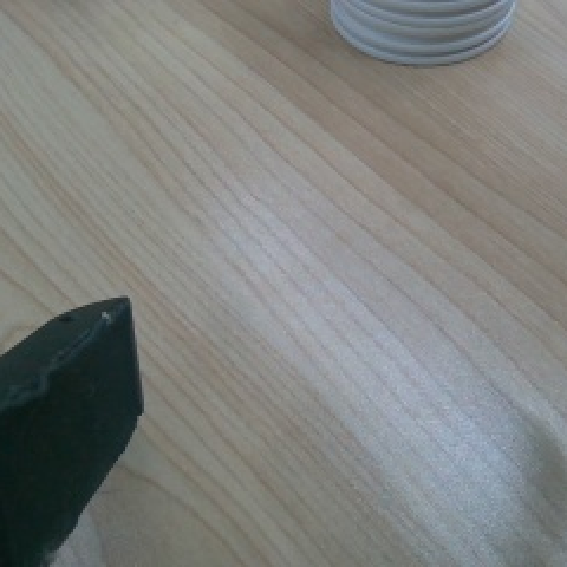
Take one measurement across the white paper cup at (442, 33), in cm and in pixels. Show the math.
Real span ~ 6.1 cm
Edge pixels: (341, 33), (504, 33)
Span in pixels = 504 - 341 = 163 px
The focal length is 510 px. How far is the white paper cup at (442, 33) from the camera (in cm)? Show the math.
Depth = focal length * real span / span in pixels = 510 * 6.1 / 163 = 19.1 cm
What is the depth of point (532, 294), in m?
0.140
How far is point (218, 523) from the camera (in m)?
0.113
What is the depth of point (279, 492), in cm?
11.6
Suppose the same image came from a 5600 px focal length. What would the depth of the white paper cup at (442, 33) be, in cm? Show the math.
Depth = focal length * real span / span in pixels = 5600 * 6.1 / 163 = 209.6 cm
